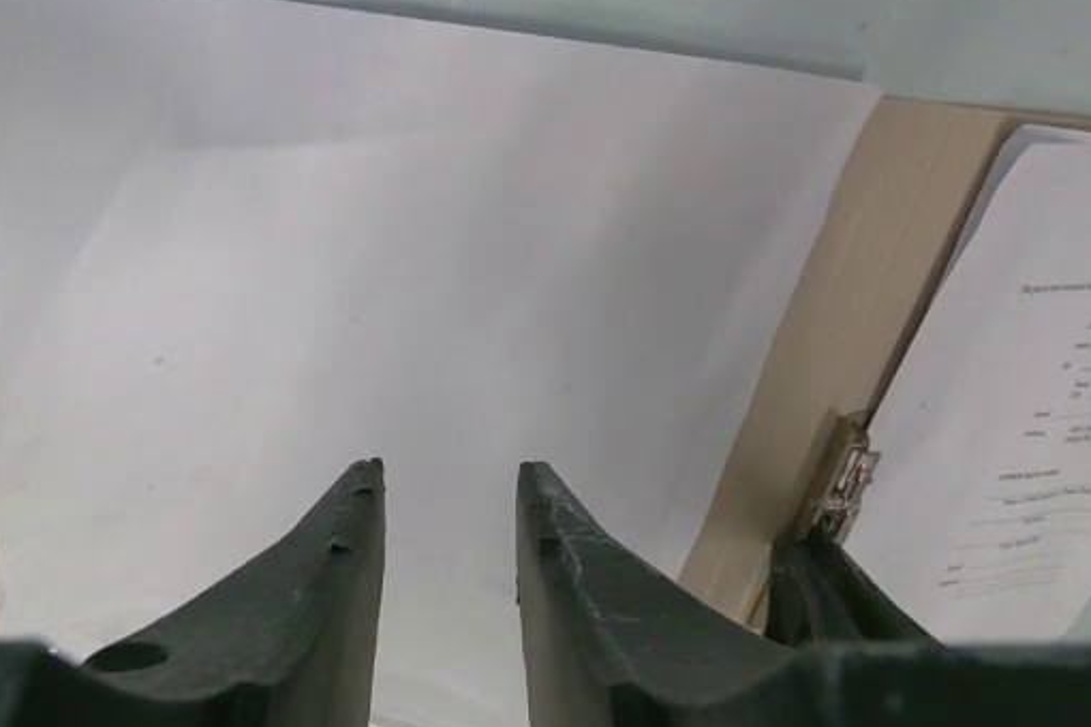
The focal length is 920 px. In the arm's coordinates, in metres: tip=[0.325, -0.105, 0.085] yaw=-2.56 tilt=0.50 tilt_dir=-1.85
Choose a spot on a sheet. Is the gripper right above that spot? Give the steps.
Sheet: at (366, 234)
Where the gripper would land: (325, 292)
Offset right in the picture ≈ 0.010 m
Offset up in the picture ≈ 0.012 m
Picture right, in the arm's axes = (cos(yaw), sin(yaw)) = (cos(-2.56), sin(-2.56)) = (-0.836, -0.549)
Picture up, in the arm's axes = (-sin(yaw), cos(yaw)) = (0.549, -0.836)
Move = offset right * picture right + offset up * picture up = 0.010 * (-0.836, -0.549) + 0.012 * (0.549, -0.836) = (-0.002, -0.016) m
New position = tip + move = (0.325, -0.105) + (-0.002, -0.016) = (0.323, -0.121) m
Distance to move = sqrt((-0.002)^2 + (-0.016)^2) = 0.016 m
Lined up (within 0.02 m)? 0.016 < 0.02, so yes
